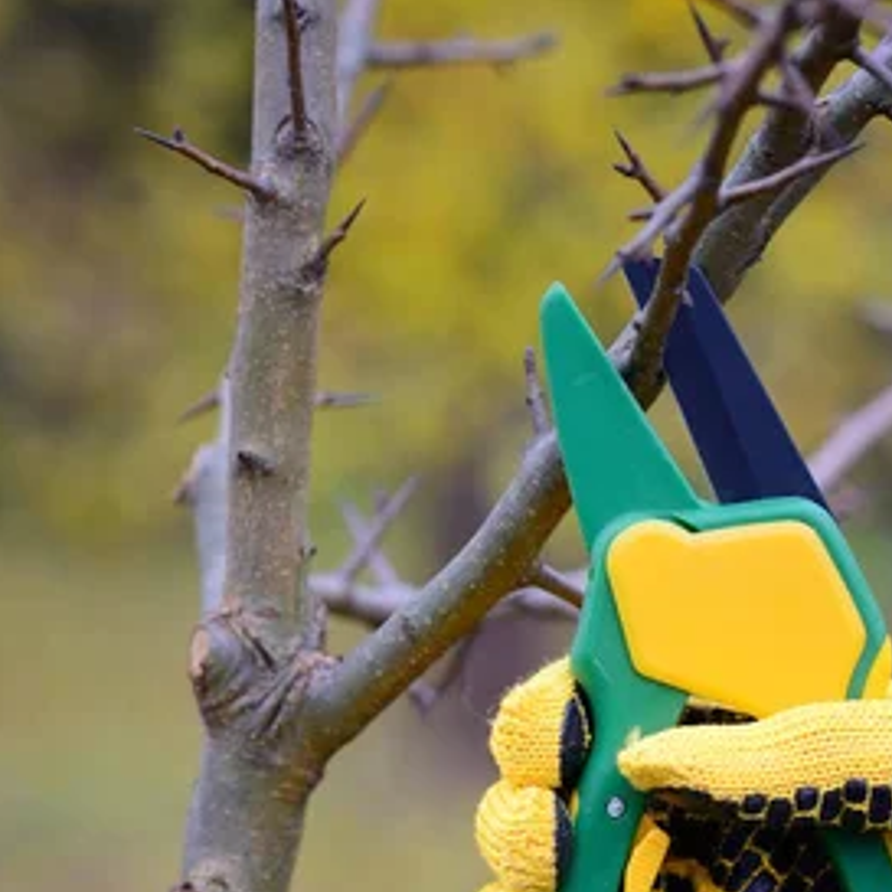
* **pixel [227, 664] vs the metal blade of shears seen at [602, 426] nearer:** the metal blade of shears seen at [602, 426]
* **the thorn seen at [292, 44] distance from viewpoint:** 66cm
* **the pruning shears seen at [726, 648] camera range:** 59cm
